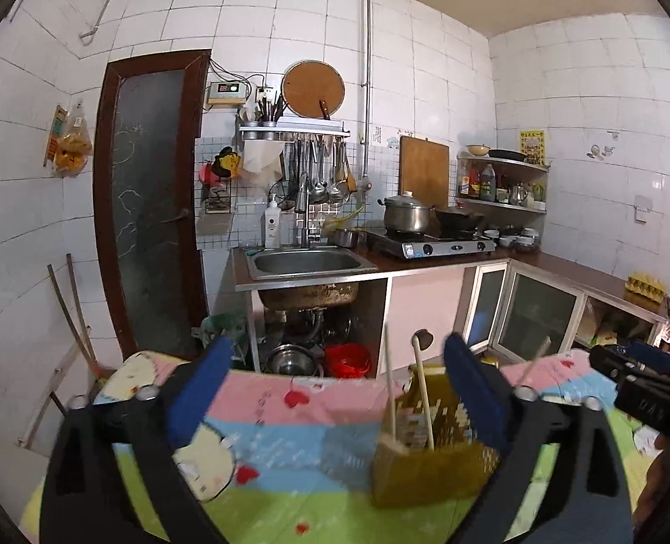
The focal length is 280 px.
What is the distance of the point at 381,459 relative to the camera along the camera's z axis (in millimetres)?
242

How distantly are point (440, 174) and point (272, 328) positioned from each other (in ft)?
4.911

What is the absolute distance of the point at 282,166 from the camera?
132.5cm

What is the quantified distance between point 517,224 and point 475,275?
0.982 meters

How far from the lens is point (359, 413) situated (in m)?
0.382

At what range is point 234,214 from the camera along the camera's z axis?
1363 mm

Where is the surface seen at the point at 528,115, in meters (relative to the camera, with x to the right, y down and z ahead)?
(1.562, -1.239, 1.540)

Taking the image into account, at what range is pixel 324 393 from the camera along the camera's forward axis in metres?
0.422

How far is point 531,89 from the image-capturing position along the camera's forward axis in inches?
55.90

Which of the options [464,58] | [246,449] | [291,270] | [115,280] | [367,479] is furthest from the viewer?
[464,58]

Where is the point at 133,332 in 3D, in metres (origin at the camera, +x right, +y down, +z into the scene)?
(-1.223, 0.383, 1.322)

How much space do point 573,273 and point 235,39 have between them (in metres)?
2.353

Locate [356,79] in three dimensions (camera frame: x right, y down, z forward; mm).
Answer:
(127, -1148, 1362)

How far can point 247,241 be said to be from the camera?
143.0cm

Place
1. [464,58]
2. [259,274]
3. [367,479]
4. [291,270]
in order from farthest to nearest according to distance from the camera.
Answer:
[464,58] → [291,270] → [259,274] → [367,479]

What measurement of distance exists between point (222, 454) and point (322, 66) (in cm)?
171.1

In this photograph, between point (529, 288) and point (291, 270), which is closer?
point (291, 270)

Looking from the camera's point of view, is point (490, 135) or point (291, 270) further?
point (490, 135)

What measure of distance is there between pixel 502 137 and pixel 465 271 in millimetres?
1422

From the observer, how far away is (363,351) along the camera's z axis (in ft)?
4.456

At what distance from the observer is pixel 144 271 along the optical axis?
1.279 m

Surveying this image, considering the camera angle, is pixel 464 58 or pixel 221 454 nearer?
pixel 221 454

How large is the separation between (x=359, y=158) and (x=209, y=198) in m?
0.871
